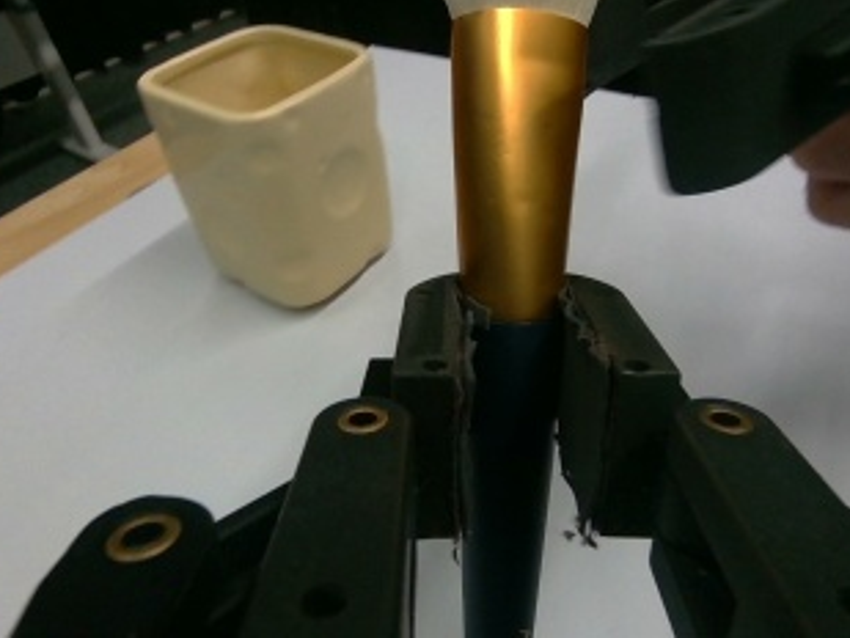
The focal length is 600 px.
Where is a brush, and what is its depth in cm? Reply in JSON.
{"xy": [521, 17], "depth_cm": 8.2}
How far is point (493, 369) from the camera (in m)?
0.089
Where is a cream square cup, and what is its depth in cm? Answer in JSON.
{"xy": [276, 138], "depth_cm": 23.9}
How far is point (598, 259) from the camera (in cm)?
33.4
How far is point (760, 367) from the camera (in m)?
0.275
